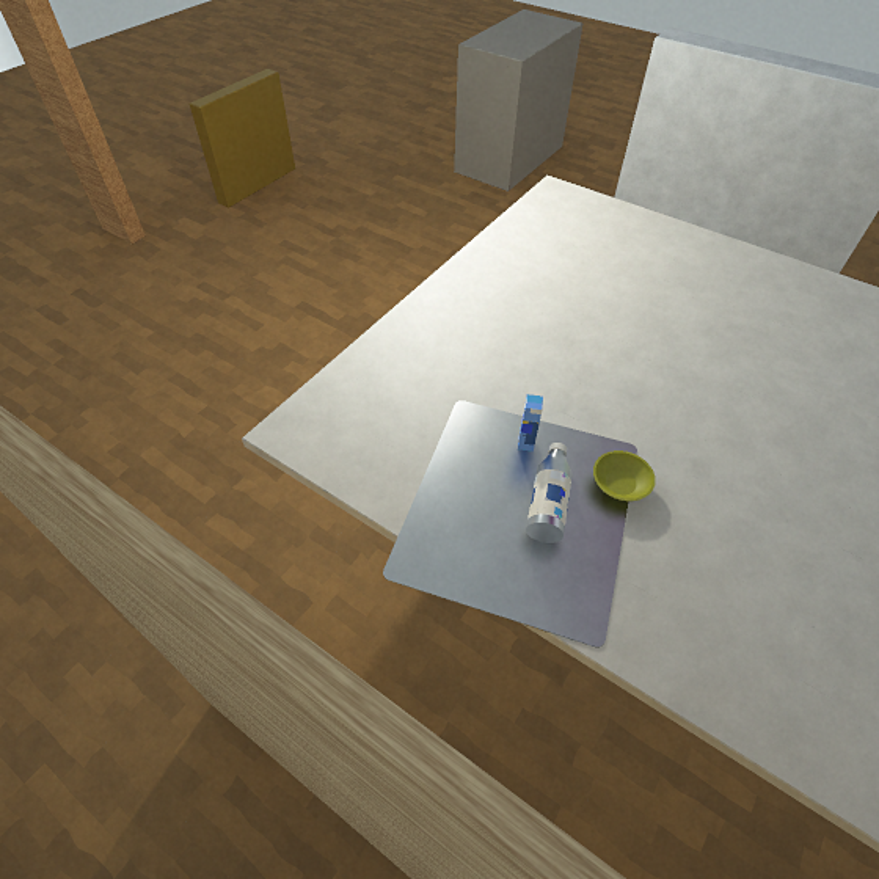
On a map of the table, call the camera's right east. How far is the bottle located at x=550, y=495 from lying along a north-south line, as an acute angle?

13 degrees

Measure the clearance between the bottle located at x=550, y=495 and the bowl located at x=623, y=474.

3.8 centimeters

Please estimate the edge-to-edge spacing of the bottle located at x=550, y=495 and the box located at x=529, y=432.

2.6 centimeters

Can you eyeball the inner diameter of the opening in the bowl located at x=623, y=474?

9.5 centimeters

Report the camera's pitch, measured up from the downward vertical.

39 degrees

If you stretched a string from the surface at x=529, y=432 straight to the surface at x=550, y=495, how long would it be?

13.4 centimeters

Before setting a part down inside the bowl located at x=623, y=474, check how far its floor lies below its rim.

2.2 centimeters

